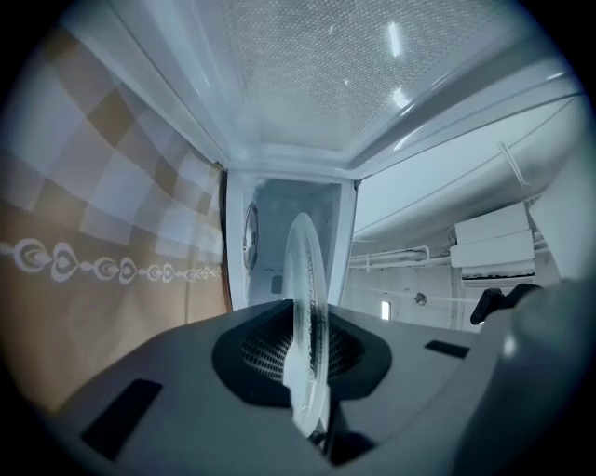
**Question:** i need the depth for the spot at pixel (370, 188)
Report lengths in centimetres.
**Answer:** Close to 101.6 cm.

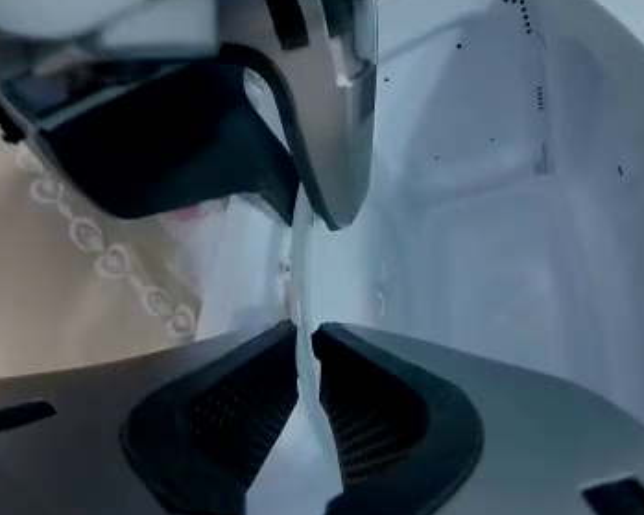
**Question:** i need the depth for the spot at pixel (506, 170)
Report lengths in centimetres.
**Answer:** Close to 28.0 cm.

